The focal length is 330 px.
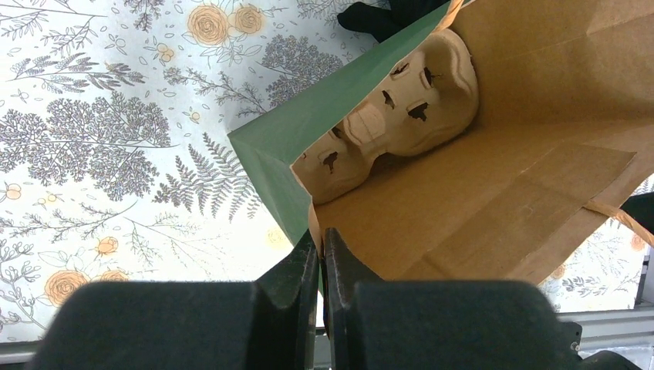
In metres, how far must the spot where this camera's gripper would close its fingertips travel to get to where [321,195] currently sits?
0.194

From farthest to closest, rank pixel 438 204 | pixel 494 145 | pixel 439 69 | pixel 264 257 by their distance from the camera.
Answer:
pixel 264 257 → pixel 439 69 → pixel 494 145 → pixel 438 204

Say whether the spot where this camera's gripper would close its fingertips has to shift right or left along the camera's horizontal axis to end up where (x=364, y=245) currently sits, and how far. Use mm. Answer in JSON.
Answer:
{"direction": "right", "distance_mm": 27}

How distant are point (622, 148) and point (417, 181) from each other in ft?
0.454

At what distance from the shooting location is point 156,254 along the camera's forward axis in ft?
1.154

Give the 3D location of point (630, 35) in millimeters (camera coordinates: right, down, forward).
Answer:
(164, -83, 178)

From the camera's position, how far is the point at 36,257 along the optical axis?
32.1 centimetres

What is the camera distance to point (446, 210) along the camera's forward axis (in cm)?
22.5

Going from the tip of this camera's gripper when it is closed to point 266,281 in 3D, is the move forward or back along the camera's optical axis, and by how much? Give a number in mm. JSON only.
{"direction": "back", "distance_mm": 65}

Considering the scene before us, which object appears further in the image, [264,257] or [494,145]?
[264,257]

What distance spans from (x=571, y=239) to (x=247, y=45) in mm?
330

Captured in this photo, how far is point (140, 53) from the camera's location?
32.3 centimetres

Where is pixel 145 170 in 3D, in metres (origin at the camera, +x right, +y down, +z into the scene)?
(-0.188, -0.018, 0.338)

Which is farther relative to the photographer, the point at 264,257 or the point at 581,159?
the point at 264,257

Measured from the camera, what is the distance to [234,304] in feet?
0.123

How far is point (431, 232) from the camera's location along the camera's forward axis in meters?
0.212

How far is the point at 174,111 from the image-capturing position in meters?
0.339

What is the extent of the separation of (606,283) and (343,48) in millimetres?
578

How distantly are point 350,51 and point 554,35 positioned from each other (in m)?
0.213

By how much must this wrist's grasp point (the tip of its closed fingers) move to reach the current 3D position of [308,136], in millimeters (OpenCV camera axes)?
(-6, -41, -8)

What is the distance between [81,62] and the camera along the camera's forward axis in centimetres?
31.1

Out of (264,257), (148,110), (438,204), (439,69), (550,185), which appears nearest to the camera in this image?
(550,185)

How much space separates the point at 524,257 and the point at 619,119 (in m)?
0.121

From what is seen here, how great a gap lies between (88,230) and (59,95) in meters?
0.132

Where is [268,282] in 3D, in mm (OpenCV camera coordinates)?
(-15, 24, 83)

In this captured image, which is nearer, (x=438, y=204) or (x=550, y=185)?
(x=550, y=185)

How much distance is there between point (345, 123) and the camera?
1.013 ft
